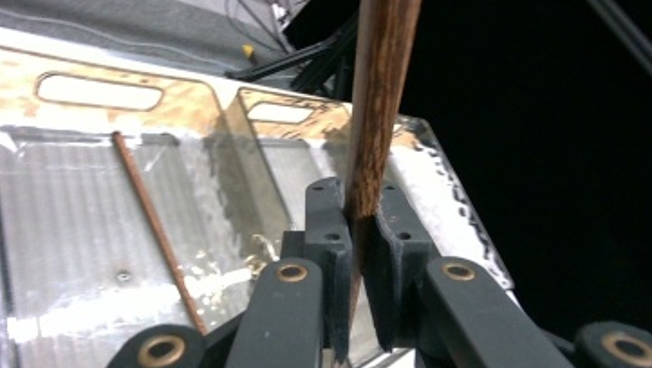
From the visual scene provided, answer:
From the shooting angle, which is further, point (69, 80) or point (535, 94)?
point (535, 94)

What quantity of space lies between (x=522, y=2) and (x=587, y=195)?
610 millimetres

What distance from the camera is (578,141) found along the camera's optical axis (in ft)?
3.73

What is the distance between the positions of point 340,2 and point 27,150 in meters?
1.47

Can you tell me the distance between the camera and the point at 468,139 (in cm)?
133.5

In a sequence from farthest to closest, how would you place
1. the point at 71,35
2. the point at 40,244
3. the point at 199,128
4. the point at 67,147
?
the point at 71,35 → the point at 199,128 → the point at 67,147 → the point at 40,244

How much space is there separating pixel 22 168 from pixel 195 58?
51.53 inches

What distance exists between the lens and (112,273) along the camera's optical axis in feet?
0.90

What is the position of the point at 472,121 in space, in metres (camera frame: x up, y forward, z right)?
(0.210, 1.324, 0.491)

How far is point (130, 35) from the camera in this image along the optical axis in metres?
1.29

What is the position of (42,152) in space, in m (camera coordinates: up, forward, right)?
(0.024, 0.284, -0.211)

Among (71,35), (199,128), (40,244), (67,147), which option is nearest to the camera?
(40,244)

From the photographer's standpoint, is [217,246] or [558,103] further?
[558,103]

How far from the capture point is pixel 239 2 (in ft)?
5.63

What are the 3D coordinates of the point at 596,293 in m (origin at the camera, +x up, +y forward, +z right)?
(-0.315, 1.140, 0.781)

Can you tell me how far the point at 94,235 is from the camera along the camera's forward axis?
0.28m

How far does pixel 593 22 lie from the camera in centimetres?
109.4

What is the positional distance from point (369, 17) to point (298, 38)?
1770 millimetres

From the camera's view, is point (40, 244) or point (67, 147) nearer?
point (40, 244)

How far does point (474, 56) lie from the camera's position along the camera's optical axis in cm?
130.1

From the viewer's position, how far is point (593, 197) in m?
1.13

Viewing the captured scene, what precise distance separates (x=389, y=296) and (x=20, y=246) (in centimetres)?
26.6

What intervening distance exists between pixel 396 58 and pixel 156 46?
1467mm
